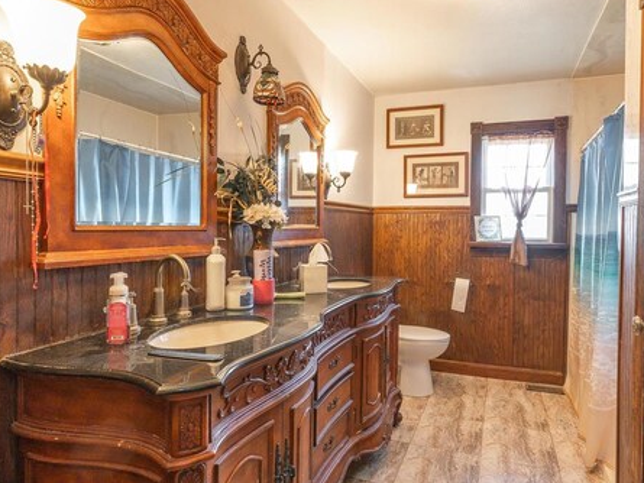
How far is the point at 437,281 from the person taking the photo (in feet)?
11.1

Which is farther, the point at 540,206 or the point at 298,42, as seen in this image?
the point at 540,206

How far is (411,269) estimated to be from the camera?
350 cm

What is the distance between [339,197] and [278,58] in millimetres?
1088

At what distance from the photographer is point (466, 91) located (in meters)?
3.27

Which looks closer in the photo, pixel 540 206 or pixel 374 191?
pixel 540 206

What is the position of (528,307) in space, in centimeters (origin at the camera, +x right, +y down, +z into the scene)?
(170, 54, 306)

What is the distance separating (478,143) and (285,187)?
1.85 meters

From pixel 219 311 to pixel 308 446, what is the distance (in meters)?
0.60

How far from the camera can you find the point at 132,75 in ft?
4.73

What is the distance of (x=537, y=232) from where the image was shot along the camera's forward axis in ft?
10.1

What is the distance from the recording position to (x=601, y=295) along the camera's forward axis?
1.88 meters

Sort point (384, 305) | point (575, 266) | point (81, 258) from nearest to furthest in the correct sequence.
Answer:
1. point (81, 258)
2. point (384, 305)
3. point (575, 266)

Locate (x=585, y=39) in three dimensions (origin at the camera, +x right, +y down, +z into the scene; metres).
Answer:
(1.68, -1.29, 2.31)

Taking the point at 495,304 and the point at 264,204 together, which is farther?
the point at 495,304

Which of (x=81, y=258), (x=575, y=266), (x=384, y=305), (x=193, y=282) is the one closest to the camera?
(x=81, y=258)

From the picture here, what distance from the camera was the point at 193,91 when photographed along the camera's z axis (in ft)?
5.44

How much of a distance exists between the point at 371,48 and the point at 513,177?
5.07 feet

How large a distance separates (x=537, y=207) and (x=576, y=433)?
1689 millimetres

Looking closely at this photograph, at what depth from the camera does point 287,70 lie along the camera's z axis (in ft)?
7.55

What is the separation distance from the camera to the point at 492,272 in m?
3.18

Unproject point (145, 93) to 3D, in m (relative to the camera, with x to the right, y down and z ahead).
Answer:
(-0.60, -0.52, 1.49)

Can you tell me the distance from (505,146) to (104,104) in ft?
9.53
